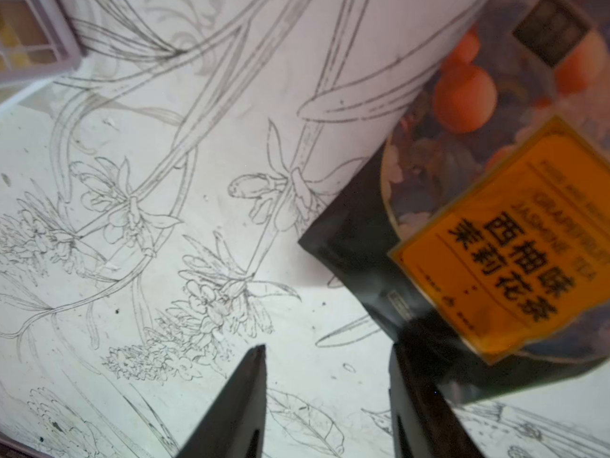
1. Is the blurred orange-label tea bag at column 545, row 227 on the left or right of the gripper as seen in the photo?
right
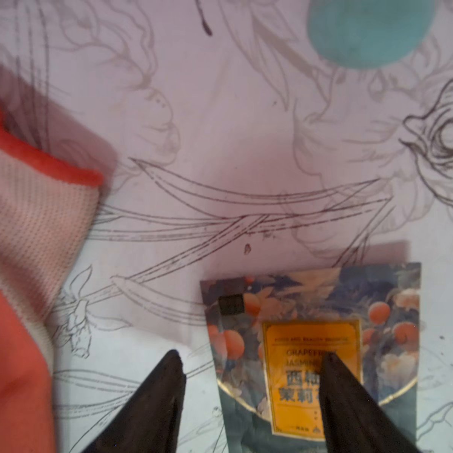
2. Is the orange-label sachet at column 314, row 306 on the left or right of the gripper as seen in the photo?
right
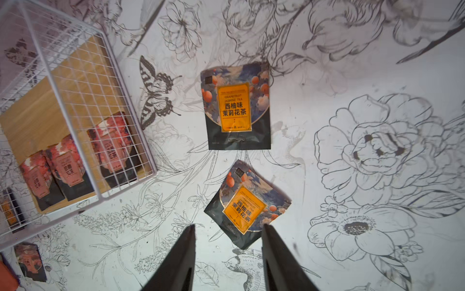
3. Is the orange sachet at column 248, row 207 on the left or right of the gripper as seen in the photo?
right
